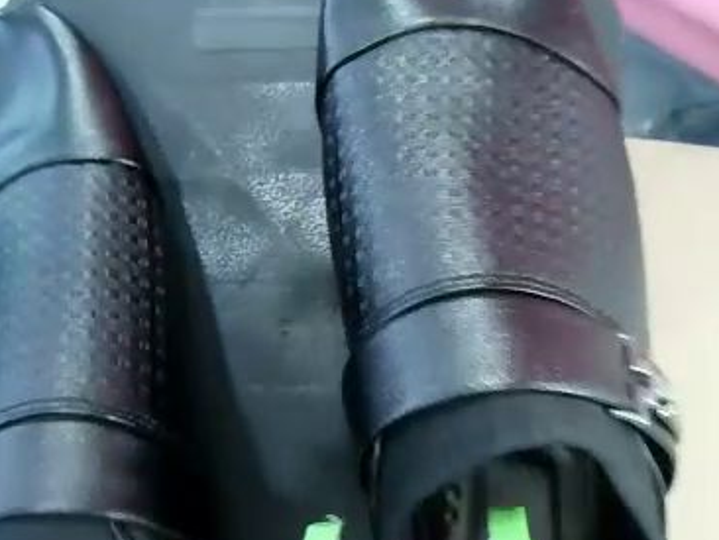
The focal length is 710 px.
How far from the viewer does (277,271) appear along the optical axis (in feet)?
0.740

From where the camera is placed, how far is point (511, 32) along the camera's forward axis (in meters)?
0.163

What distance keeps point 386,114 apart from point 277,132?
7.2 centimetres

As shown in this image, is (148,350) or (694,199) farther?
(694,199)

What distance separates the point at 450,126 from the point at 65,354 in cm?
10.2

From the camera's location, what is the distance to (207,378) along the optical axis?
22.8 cm

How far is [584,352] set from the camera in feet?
0.381

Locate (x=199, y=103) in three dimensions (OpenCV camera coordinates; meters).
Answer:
(-0.051, -0.054, 0.222)

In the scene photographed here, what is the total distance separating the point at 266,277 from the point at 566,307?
4.83 inches

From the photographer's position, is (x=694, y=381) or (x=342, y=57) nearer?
(x=342, y=57)

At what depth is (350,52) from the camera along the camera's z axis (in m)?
0.171

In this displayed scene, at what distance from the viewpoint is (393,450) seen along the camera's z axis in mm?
114

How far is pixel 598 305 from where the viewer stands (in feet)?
0.412

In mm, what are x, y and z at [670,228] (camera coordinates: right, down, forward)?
(150, -23, 324)

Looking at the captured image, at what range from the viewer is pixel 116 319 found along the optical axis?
0.170 m

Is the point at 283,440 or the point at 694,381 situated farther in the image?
the point at 694,381

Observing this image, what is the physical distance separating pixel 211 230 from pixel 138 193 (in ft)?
0.119
